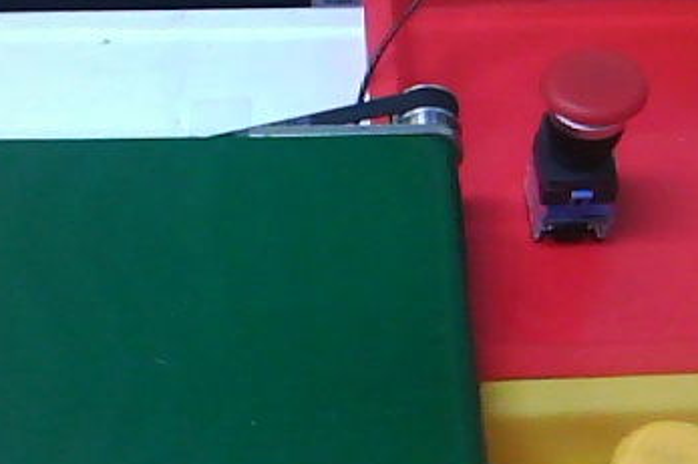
- Someone facing the camera is told to glance toward the red button at pixel [594, 87]. With 12 o'clock straight ahead, should they glance nearer 9 o'clock or 3 o'clock?
= 9 o'clock
- Moving sideways at a steady speed, the red button at pixel [594, 87] would exit the picture quickest by heading which way, right or left?
= right
